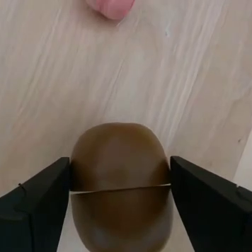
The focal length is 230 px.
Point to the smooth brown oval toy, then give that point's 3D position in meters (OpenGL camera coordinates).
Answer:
(118, 183), at (-0.003, -0.022, -0.086)

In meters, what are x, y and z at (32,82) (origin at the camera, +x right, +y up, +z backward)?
(-0.041, 0.019, -0.097)

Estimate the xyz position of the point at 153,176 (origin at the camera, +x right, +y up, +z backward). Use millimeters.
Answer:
(11, -20, -92)

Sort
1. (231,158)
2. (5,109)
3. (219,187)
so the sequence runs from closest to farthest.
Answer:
(219,187), (5,109), (231,158)

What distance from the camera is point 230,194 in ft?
0.23

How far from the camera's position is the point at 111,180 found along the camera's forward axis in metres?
0.09

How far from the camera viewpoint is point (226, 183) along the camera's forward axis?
0.08 m

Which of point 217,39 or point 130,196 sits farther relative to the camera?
point 217,39

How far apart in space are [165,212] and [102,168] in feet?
0.10

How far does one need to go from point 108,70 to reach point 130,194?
0.05 meters

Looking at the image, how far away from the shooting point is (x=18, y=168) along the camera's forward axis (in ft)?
0.33

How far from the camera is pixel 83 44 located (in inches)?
3.91

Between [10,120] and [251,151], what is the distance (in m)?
0.12

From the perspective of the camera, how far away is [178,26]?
0.351 feet

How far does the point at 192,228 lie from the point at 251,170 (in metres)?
0.06

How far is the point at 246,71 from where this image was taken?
0.384 ft

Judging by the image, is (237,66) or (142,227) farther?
(237,66)

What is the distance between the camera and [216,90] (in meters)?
0.12
